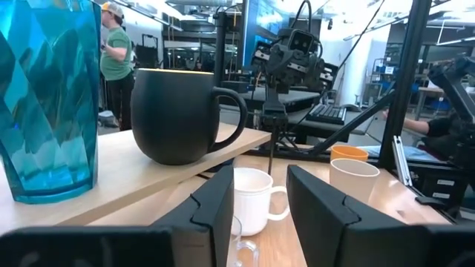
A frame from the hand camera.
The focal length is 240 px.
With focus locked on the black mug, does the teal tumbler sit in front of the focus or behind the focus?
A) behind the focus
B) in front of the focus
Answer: B)
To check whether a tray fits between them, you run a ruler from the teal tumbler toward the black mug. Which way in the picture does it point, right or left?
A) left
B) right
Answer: B)
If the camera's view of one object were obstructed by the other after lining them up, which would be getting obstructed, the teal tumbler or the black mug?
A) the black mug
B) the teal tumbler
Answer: A)
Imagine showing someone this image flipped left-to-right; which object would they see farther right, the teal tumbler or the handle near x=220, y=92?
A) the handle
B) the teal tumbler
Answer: B)
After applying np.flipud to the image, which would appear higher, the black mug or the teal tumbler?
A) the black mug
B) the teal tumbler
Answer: A)
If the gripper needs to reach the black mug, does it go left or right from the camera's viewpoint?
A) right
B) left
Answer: B)
